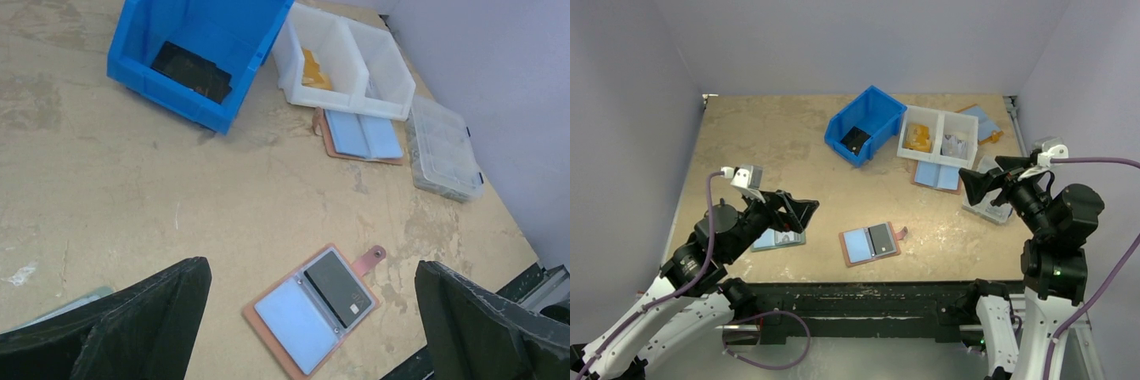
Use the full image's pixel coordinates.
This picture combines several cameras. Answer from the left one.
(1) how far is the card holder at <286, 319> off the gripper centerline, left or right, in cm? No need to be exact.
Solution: 4 centimeters left.
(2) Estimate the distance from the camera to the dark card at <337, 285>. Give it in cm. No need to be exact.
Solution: Approx. 46 centimeters.
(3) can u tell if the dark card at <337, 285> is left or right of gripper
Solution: Right.
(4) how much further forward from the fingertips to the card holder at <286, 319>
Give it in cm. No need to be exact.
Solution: Approx. 10 centimeters.
